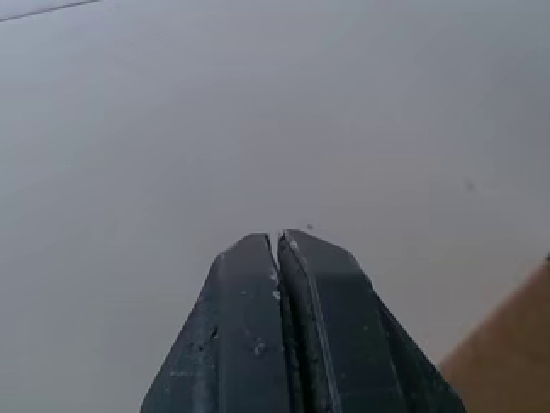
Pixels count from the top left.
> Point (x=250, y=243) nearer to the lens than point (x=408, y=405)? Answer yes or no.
No
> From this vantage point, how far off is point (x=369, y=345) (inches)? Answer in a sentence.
I'd say 2.7 inches.
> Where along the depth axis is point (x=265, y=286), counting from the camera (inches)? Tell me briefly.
3.0 inches.
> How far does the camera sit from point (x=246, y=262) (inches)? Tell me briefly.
About 3.3 inches.
